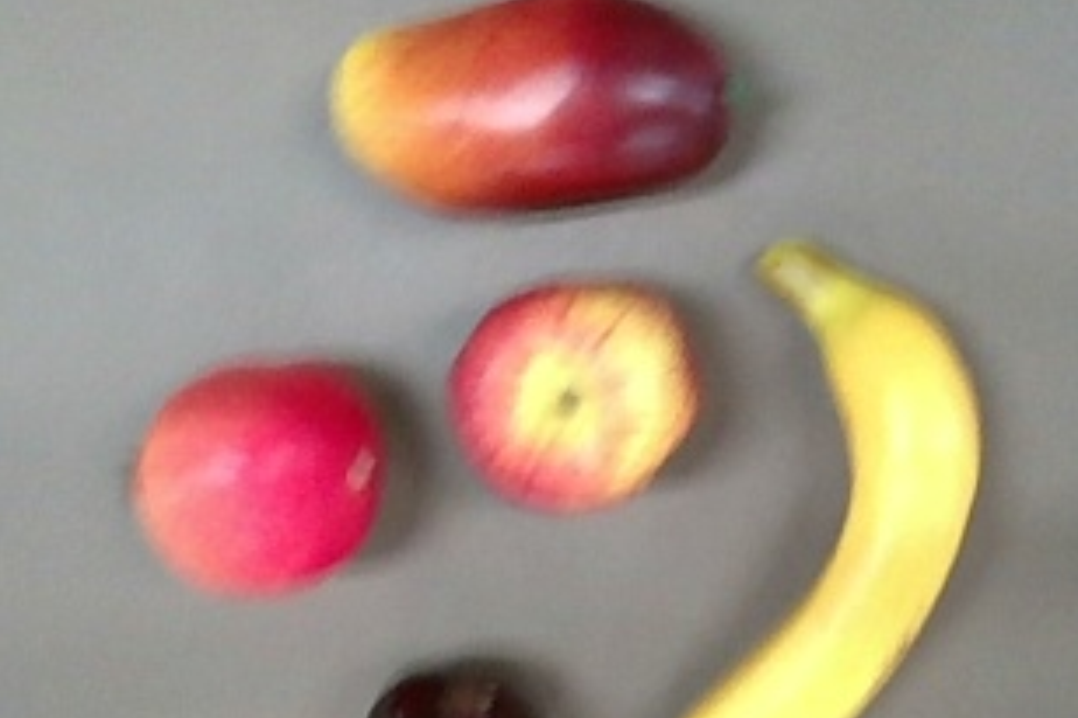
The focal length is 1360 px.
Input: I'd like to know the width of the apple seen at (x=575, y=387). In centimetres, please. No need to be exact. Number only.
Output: 7
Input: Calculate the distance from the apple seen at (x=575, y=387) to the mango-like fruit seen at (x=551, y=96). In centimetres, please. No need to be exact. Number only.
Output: 8
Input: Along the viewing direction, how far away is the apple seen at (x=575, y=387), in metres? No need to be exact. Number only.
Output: 0.39
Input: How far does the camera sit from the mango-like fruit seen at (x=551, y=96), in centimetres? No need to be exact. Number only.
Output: 39
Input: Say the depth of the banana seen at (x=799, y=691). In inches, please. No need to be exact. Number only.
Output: 16
